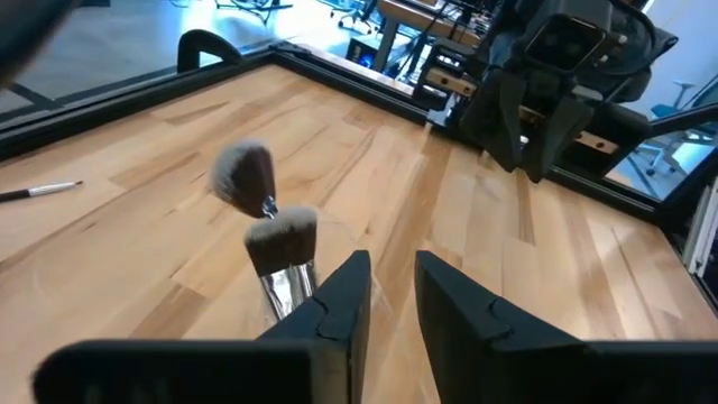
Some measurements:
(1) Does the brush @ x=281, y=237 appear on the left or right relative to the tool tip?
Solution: Left.
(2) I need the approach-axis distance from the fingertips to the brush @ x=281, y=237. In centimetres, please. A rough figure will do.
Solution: 6 cm.
